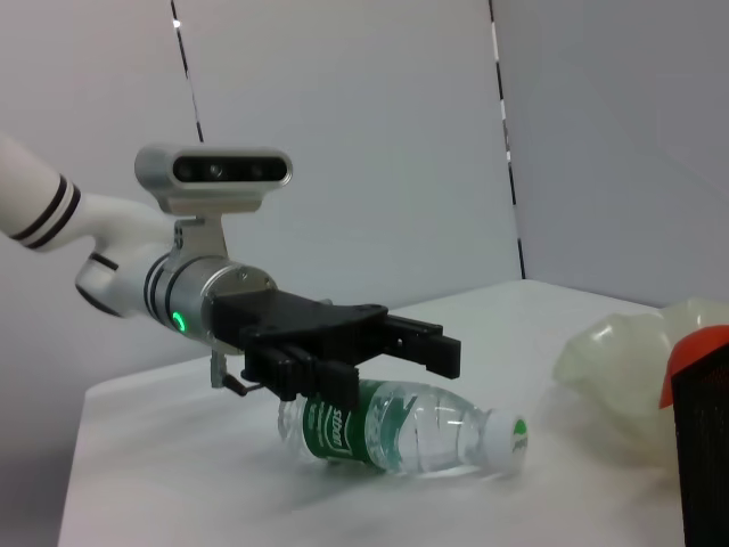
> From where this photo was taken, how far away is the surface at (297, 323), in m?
0.355 m.
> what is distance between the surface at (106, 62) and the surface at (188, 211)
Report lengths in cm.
45.5 cm.
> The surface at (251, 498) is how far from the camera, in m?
0.476 m.
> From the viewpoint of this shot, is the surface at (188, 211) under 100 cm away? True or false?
True.
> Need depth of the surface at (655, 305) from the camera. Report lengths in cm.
76.0 cm.
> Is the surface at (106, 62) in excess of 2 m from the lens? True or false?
False.
